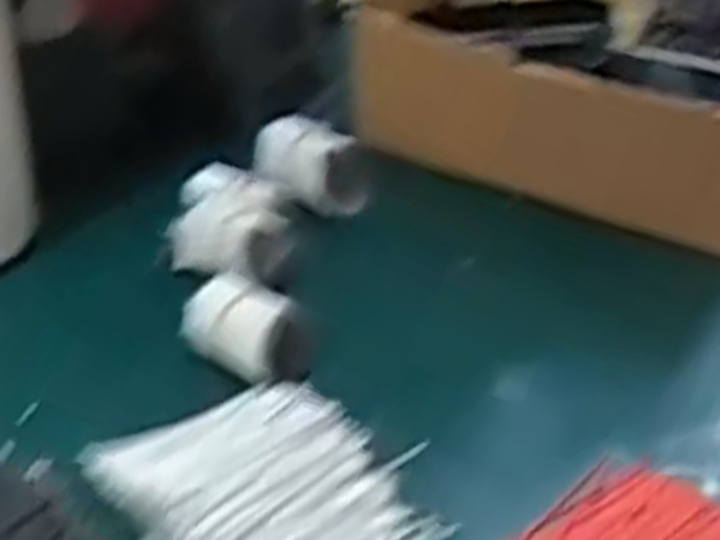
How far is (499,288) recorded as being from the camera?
0.64m

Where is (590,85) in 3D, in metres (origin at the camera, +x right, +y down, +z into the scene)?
(0.103, -0.083, 0.586)

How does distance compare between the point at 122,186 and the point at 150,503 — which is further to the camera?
the point at 122,186

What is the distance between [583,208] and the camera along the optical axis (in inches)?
25.42

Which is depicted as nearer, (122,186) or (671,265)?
(671,265)

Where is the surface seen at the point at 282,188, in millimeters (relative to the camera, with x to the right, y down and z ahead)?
(-38, -40, 640)

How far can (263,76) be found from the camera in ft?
2.20

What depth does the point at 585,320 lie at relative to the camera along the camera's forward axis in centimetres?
63.2

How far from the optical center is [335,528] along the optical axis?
1.595ft

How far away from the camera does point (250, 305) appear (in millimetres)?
548

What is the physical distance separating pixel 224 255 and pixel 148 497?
5.53 inches

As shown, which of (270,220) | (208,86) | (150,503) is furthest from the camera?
(208,86)

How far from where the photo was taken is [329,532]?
0.48 metres

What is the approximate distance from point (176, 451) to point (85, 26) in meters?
0.24

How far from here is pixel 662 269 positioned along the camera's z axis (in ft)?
2.06

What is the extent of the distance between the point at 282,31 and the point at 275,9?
0.047 ft

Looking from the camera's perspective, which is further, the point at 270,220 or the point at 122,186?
the point at 122,186

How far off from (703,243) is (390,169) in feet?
0.53

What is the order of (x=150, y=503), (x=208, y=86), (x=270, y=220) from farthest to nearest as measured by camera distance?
(x=208, y=86) > (x=270, y=220) > (x=150, y=503)

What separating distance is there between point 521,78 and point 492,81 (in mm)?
13

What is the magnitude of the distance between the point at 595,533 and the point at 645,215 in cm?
20.4

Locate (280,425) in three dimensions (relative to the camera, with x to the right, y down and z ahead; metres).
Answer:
(-0.032, 0.062, 0.512)

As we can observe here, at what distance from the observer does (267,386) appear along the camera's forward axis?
21.15 inches
